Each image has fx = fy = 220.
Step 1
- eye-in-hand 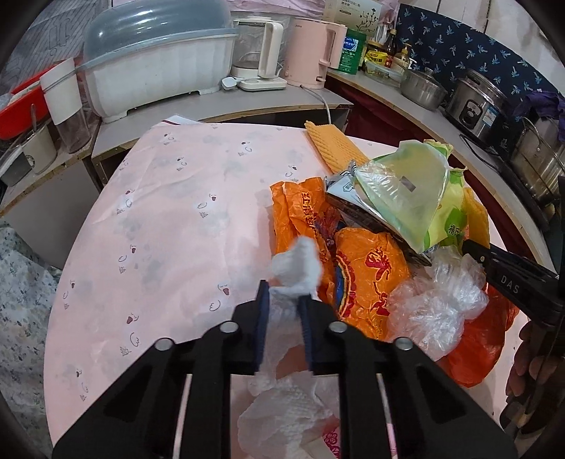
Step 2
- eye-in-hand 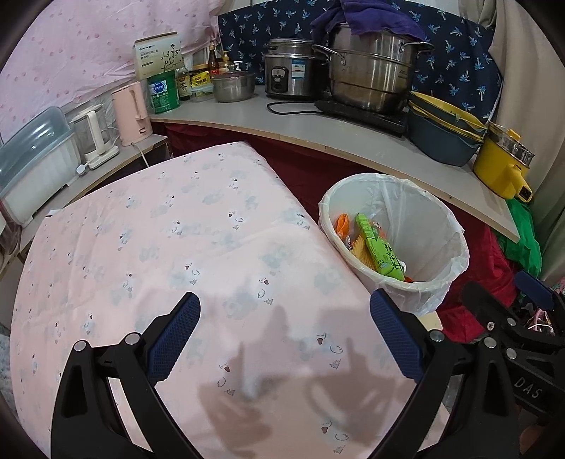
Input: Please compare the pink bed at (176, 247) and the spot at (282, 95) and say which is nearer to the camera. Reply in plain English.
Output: It's the pink bed at (176, 247).
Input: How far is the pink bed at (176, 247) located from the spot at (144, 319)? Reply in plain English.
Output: Around 11.1 centimeters, point to point.
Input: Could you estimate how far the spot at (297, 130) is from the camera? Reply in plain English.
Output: Its depth is about 48.9 centimeters.
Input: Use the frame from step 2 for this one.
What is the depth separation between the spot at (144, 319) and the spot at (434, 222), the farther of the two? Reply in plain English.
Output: The gap is 13.9 centimeters.
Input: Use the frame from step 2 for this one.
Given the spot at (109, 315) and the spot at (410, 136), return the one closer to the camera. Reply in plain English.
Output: The spot at (109, 315).
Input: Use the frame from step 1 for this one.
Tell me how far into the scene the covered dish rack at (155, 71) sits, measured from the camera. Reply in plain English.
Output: The camera is 32.2 centimeters from the covered dish rack at (155, 71).
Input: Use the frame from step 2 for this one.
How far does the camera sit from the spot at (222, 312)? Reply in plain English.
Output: About 21.4 centimeters.
